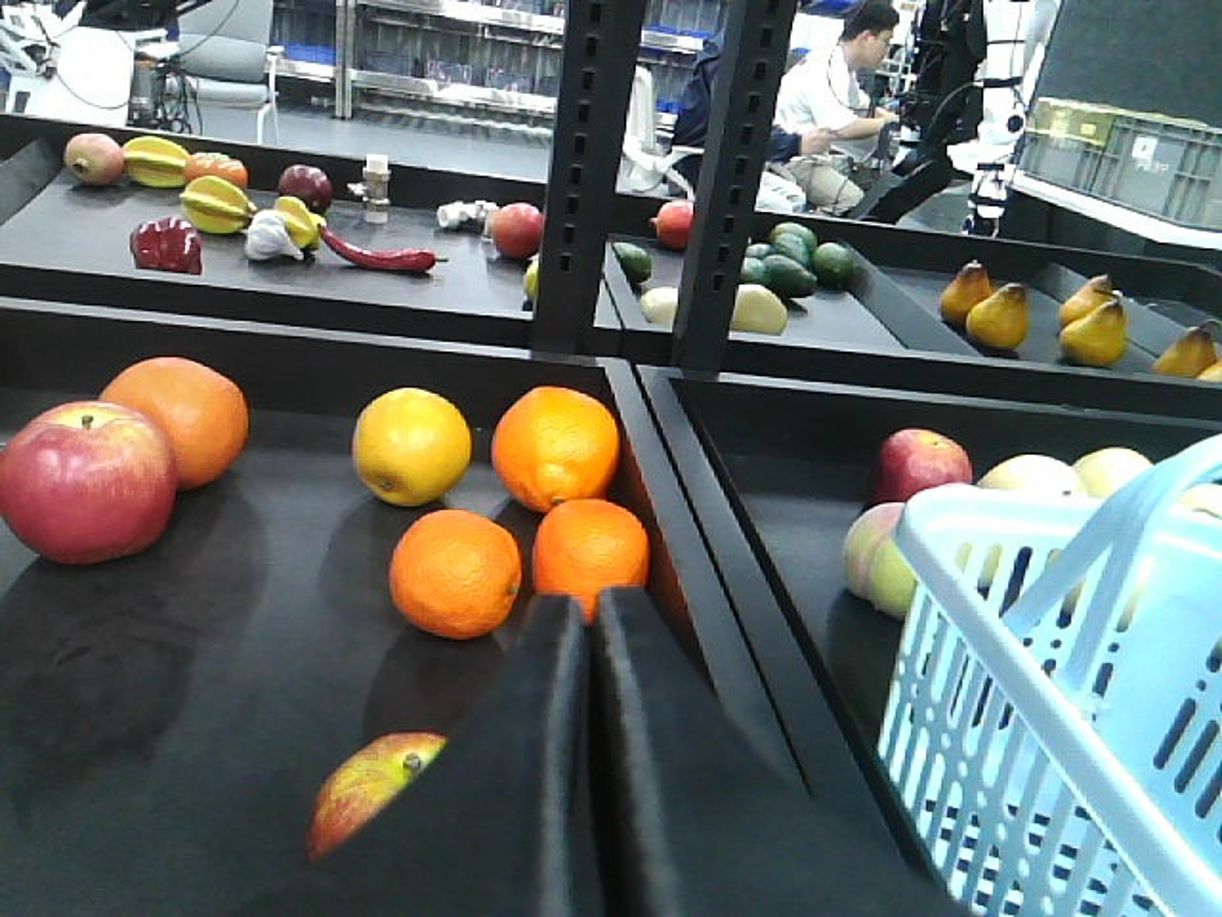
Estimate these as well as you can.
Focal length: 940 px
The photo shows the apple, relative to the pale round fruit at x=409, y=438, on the left.
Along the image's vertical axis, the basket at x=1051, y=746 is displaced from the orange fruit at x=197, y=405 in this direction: down.
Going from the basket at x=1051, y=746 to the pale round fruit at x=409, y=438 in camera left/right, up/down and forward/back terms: 0.278m left, 0.098m up and 0.322m forward.
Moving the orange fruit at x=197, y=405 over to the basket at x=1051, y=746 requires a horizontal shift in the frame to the right.
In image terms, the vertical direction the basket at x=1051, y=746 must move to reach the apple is up.
